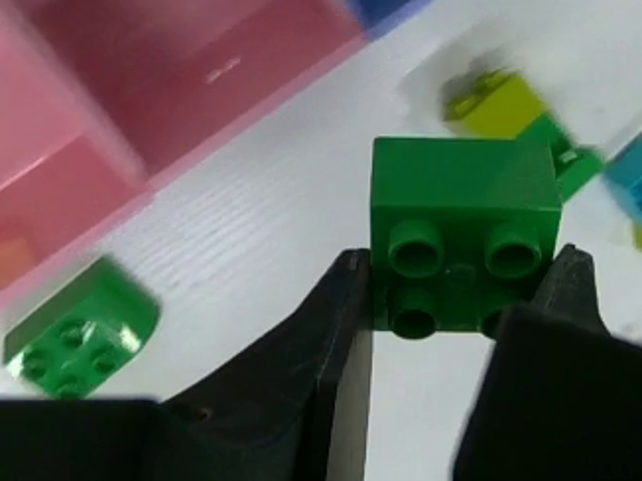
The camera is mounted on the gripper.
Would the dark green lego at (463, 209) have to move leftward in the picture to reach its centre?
Yes
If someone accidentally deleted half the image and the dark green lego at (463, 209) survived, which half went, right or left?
Left
